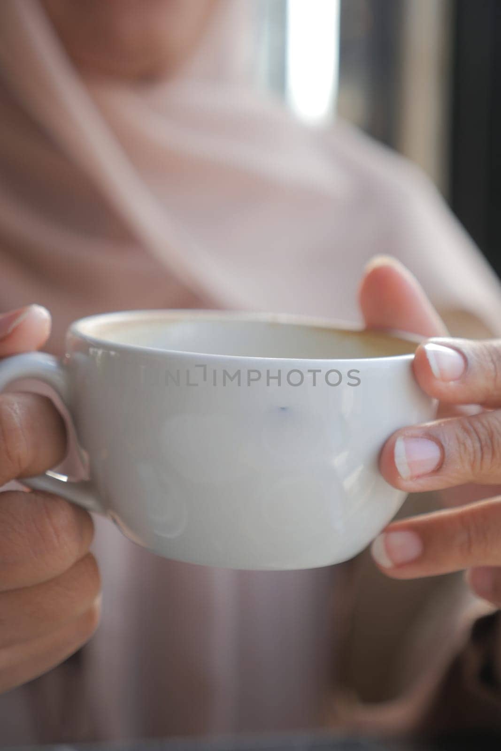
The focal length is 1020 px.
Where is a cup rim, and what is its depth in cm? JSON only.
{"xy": [241, 317], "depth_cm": 28.2}
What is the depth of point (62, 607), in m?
0.267
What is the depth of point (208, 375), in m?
0.213
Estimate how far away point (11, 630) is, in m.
0.263
